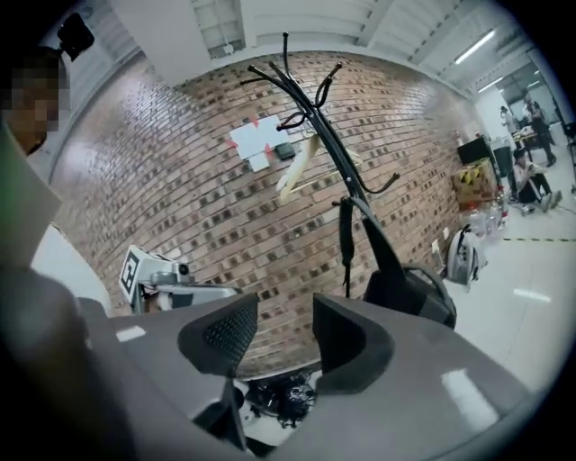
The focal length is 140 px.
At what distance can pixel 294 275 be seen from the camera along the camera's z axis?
2.295 ft

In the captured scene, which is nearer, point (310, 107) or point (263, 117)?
point (310, 107)

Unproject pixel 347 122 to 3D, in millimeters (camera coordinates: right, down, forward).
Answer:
(389, -694, 708)

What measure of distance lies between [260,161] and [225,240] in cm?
45.7

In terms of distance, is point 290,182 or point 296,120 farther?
point 296,120

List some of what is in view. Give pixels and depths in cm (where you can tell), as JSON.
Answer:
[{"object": "backpack", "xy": [414, 289]}, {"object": "rack", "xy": [324, 136], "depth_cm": 37.4}]

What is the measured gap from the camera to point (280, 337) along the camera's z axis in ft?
2.30

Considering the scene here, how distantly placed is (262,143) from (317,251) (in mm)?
662

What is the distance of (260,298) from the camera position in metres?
0.69

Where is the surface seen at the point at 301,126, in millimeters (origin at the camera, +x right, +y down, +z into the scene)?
(77, -600, 686)

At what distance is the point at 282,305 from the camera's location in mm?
698

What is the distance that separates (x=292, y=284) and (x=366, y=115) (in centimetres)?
122.5

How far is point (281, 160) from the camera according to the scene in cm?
68.1

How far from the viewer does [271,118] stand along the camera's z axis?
67.2cm

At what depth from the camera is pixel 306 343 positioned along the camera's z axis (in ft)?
2.35

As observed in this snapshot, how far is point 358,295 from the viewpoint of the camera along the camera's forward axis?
731mm

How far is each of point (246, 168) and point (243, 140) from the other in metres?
0.18
